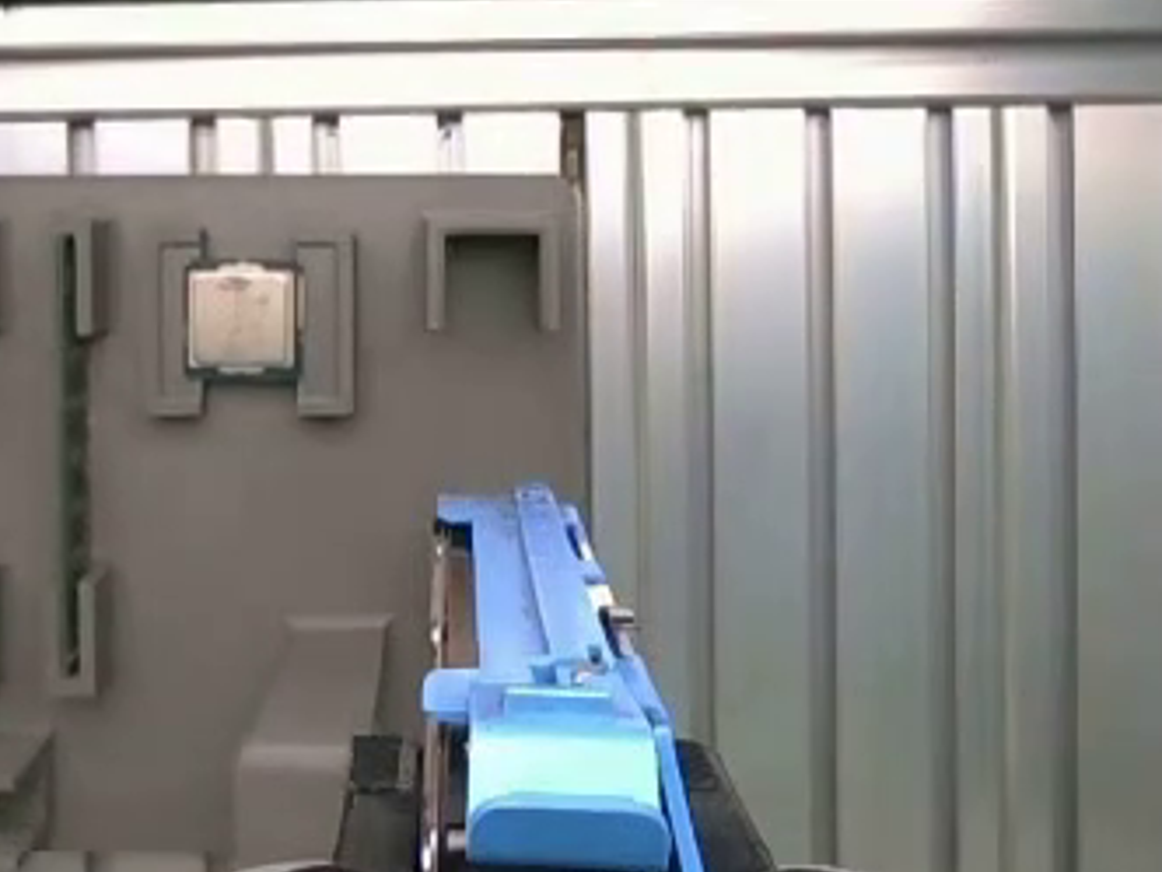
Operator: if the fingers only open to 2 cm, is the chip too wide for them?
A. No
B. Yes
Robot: B
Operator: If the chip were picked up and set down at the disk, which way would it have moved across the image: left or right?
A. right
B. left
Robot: A
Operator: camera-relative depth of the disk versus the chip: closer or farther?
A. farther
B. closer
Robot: B
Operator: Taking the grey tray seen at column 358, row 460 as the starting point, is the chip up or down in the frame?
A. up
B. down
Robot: A
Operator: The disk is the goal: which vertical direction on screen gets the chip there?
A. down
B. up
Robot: A
